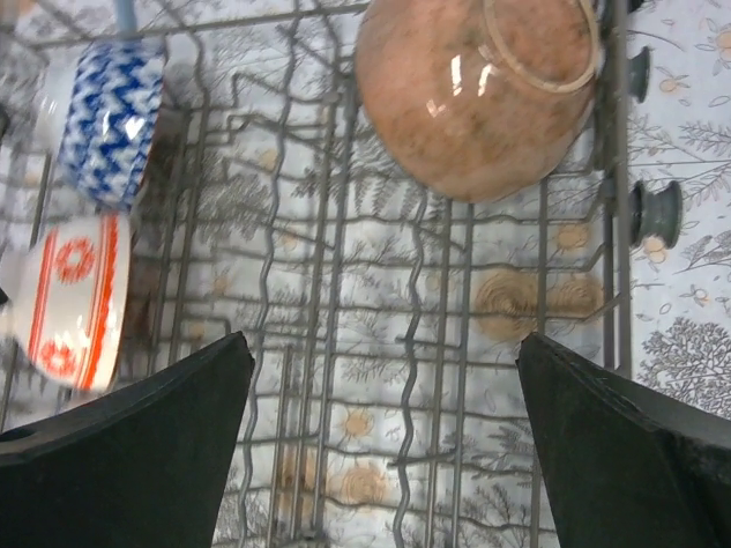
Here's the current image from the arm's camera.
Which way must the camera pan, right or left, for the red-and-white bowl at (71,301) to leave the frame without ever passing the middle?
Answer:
right
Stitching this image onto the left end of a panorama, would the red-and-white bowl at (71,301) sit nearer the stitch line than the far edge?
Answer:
no
